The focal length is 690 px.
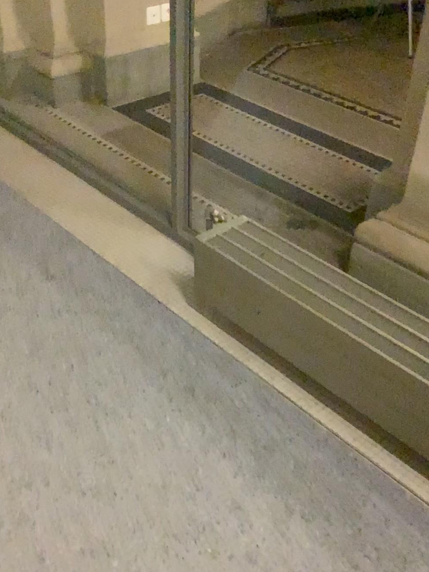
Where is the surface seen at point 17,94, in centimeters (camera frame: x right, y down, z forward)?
(-102, -99, 361)

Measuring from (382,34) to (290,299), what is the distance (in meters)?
3.42

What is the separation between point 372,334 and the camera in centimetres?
166

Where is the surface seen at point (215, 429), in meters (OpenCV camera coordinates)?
(0.00, 0.37, 1.78)

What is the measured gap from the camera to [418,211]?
7.18ft

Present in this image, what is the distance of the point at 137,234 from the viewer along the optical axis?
8.51 feet

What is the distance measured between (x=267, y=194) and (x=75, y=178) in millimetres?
818

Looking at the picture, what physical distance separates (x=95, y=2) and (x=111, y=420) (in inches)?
93.9

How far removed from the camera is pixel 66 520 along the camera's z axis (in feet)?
5.04

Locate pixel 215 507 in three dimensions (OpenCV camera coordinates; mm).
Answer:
(4, 517, 1581)

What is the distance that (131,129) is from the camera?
3391mm

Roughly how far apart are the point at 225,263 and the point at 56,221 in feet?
3.16

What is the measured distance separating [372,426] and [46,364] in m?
0.92

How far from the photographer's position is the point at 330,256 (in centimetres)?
254

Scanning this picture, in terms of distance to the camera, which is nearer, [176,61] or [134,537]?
[134,537]

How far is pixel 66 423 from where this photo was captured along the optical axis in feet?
5.85

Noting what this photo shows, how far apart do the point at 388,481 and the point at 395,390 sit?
237 millimetres

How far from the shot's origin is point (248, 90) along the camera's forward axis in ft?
13.0

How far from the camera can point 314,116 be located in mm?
3610
